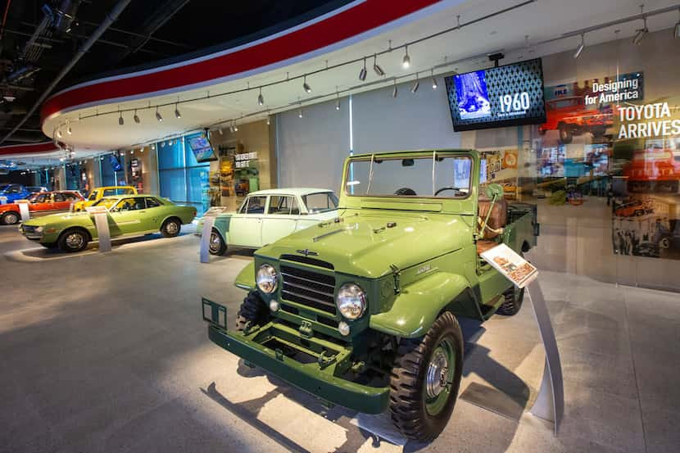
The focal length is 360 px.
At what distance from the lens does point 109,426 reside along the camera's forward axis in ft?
7.98

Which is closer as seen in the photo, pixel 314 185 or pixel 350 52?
pixel 350 52

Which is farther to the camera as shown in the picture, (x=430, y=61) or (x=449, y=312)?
(x=430, y=61)

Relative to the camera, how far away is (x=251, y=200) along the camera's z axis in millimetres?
7504

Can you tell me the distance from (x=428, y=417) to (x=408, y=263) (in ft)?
3.11

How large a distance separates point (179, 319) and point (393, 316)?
316cm

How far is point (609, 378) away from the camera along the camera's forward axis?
2.92 metres

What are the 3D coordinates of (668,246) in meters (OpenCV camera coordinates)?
(4.71, 0.29, 5.17)

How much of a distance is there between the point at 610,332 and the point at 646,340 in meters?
0.28

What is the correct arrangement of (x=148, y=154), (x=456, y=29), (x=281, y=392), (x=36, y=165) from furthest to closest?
1. (x=36, y=165)
2. (x=148, y=154)
3. (x=456, y=29)
4. (x=281, y=392)

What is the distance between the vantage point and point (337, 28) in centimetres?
546

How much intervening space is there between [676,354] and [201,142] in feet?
45.0

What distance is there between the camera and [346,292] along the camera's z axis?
229 centimetres

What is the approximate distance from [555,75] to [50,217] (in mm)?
11077

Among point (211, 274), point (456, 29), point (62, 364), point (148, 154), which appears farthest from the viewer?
point (148, 154)

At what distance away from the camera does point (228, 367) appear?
3.18 m

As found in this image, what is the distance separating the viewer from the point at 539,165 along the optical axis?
6.15 m

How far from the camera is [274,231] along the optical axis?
691 cm

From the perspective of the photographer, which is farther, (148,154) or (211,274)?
(148,154)

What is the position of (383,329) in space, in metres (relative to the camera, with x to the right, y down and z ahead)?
(0.25, 0.60, 2.10)

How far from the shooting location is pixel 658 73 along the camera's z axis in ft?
16.8

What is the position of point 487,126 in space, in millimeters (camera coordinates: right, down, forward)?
(2620, -1771, 6406)

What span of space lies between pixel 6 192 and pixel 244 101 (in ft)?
53.4
